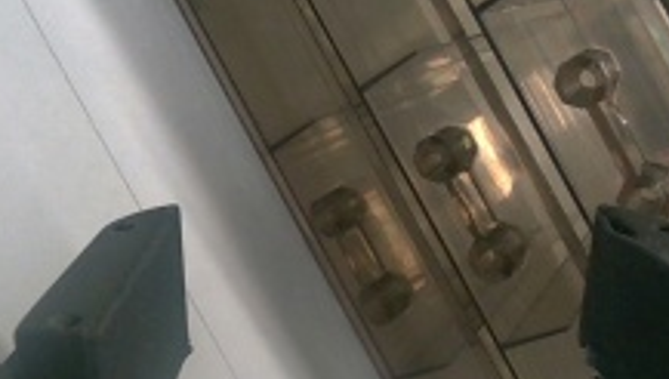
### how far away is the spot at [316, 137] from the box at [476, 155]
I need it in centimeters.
About 4.3 centimeters, straight-line.

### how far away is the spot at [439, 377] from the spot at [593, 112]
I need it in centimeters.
About 8.0 centimeters, straight-line.

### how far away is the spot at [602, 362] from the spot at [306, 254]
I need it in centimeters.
About 10.0 centimeters, straight-line.

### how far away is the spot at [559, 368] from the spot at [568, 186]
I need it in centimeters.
About 4.5 centimeters, straight-line.

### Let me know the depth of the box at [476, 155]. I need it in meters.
About 0.150 meters.

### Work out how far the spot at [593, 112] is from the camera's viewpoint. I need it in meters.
I'd say 0.132 meters.

